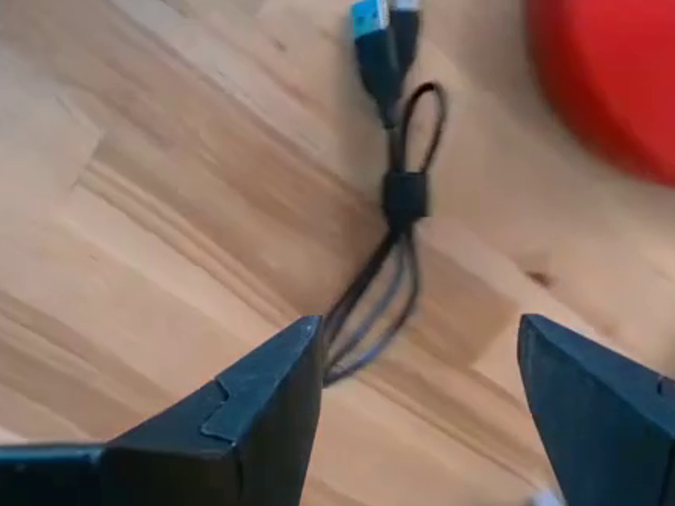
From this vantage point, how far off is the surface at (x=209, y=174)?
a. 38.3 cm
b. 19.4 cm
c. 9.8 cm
b.

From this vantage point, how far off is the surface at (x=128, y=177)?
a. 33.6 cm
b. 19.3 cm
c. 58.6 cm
b.

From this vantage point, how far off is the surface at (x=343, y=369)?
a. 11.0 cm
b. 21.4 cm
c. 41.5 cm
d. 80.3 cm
b.

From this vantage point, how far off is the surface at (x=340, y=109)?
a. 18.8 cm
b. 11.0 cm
a.

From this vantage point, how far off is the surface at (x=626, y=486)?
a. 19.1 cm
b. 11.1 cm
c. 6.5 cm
c.

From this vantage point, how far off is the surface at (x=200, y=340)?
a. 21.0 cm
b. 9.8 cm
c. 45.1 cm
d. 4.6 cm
a.

